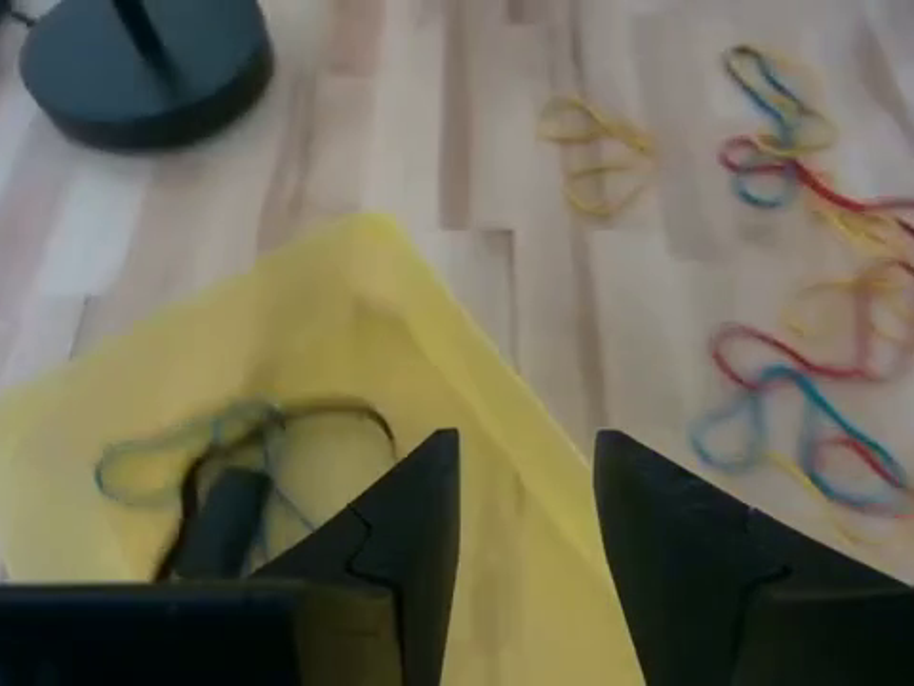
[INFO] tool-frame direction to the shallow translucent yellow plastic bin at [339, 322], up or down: down
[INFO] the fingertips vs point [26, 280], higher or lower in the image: lower
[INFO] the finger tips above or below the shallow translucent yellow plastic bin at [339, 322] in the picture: below
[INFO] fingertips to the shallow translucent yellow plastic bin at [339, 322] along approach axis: 21.1cm
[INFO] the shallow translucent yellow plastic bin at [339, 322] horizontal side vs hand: left
